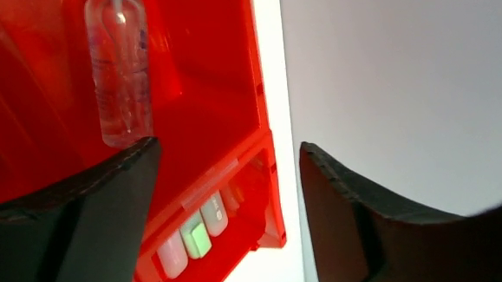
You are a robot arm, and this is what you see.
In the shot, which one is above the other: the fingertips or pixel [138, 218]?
the fingertips
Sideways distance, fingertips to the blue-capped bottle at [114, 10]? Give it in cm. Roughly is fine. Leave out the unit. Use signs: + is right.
-6
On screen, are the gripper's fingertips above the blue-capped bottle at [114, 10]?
no
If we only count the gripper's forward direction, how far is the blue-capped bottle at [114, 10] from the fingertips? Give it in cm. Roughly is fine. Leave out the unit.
7
